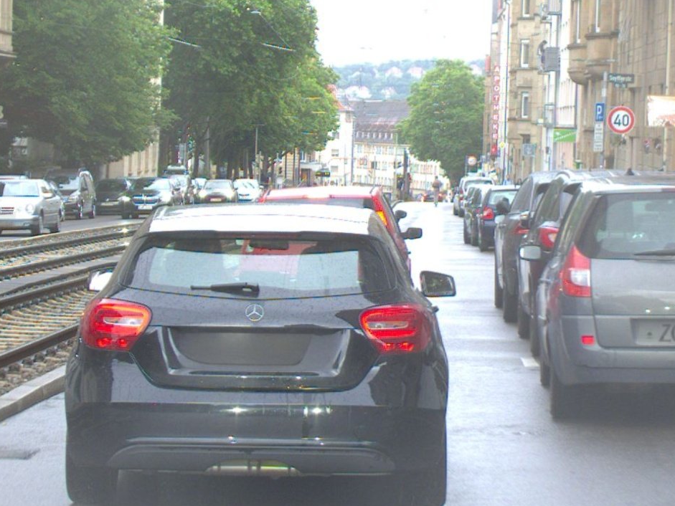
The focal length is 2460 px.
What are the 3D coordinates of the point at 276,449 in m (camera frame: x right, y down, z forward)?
(-0.26, 0.84, 10.54)

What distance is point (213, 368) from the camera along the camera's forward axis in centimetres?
1060

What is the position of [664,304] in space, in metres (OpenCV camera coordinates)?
(2.04, 0.32, 15.44)

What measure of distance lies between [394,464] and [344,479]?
0.74ft

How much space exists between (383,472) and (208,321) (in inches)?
39.1

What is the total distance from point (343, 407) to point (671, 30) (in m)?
58.6

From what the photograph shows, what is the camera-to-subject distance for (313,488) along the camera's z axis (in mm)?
10736

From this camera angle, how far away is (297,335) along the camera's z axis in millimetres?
10584

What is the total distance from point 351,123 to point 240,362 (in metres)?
1.15

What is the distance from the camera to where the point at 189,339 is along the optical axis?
10659mm

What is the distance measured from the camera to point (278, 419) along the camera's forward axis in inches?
418

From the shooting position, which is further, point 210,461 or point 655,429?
point 655,429

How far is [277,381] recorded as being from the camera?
10612 mm

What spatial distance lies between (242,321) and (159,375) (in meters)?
0.44

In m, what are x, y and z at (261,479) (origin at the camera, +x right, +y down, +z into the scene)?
(-0.33, 0.98, 10.73)

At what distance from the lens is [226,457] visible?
1053 centimetres

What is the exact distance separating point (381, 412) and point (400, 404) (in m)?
0.09

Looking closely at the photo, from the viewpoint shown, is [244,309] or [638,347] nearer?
[244,309]

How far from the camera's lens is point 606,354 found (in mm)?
15471

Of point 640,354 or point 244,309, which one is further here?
point 640,354

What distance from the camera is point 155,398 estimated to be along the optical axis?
10607 mm
